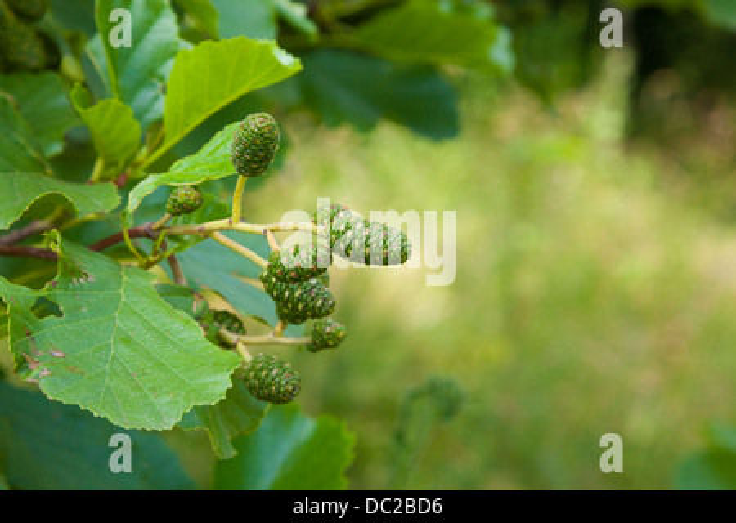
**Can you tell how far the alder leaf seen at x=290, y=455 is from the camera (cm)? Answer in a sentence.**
From the viewpoint of this photo, the alder leaf seen at x=290, y=455 is 35.1 cm away.

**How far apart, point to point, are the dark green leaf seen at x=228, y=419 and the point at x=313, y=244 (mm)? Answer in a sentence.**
The distance separating the dark green leaf seen at x=228, y=419 and the point at x=313, y=244 is roughly 50 mm.

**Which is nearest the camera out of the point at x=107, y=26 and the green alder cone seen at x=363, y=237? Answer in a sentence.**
Of the two, the point at x=107, y=26 and the green alder cone seen at x=363, y=237, the one nearest the camera is the green alder cone seen at x=363, y=237.

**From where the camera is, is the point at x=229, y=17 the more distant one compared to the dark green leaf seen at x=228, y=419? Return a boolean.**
True

